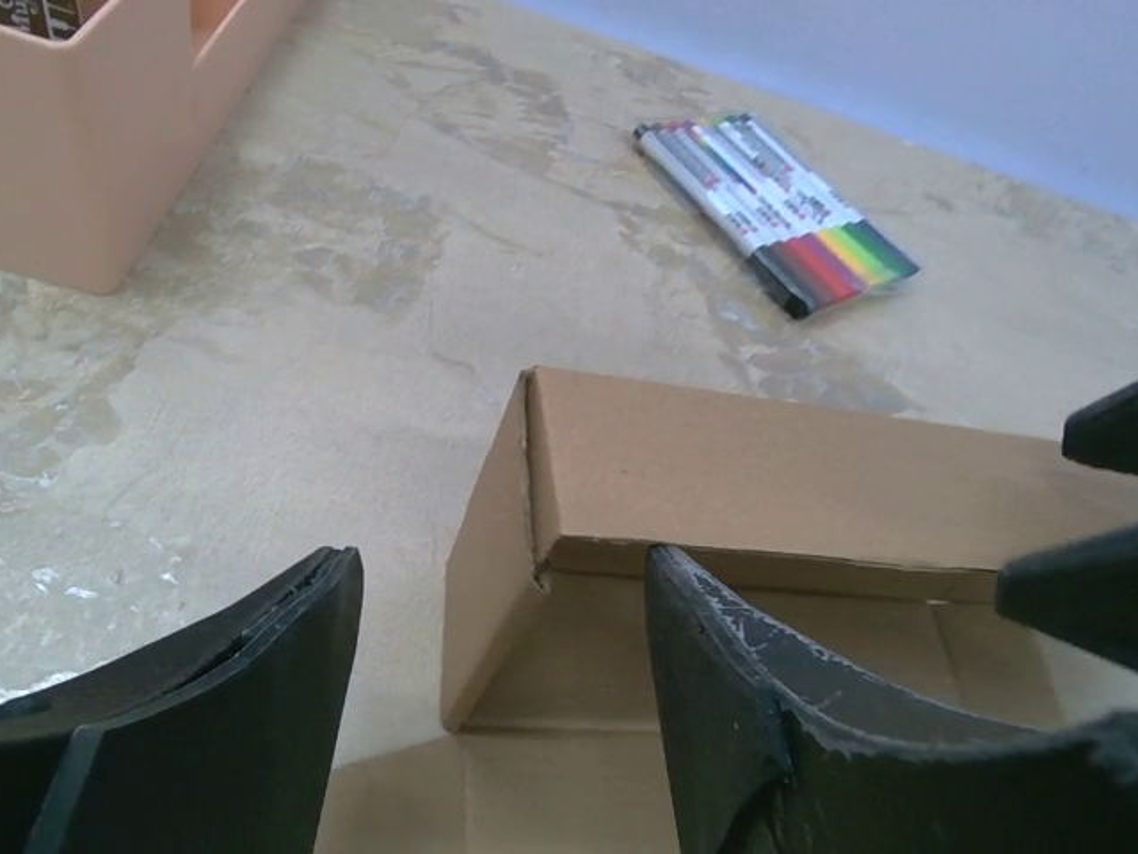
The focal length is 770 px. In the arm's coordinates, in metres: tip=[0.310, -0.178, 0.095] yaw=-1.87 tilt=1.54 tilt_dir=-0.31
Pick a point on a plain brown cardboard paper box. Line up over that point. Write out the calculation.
Plain brown cardboard paper box: pixel (859, 515)
Spot straight below the gripper: (488, 584)
Gap right in the picture ≈ 0.073 m
Gap up in the picture ≈ 0.013 m
Picture right, in the arm's axes = (cos(yaw), sin(yaw)) = (cos(-1.87), sin(-1.87)) = (-0.295, -0.956)
Picture up, in the arm's axes = (-sin(yaw), cos(yaw)) = (0.956, -0.295)
Move = gap right × picture right + gap up × picture up = 0.073 × (-0.295, -0.956) + 0.013 × (0.956, -0.295) = (-0.009, -0.074) m
Goal = tip + move = (0.310, -0.178) + (-0.009, -0.074) = (0.301, -0.252) m
Distance to move = √((-0.009)² + (-0.074)²) = 0.075 m
Lined up to begin with (within 0.02 m)? 0.075 ≥ 0.02, so no
